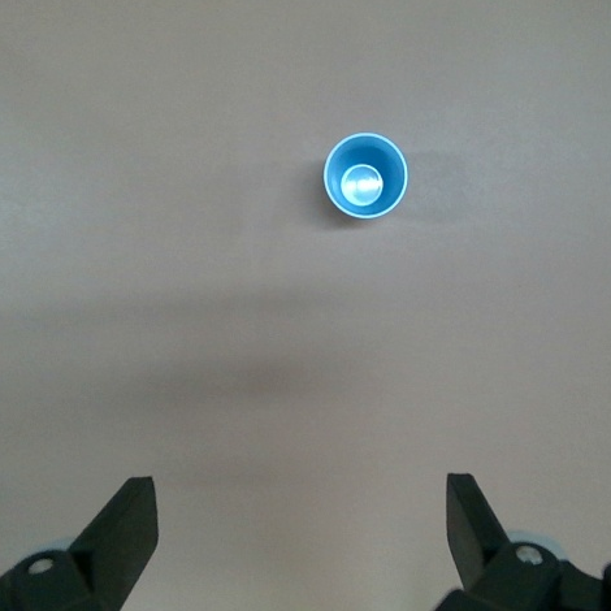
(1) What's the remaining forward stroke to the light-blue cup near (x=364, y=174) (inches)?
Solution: 16.3 inches
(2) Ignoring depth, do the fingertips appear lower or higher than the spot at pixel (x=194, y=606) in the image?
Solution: higher
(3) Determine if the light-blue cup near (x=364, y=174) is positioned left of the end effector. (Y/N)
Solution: N
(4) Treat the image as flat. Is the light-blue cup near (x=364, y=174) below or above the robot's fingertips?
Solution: above
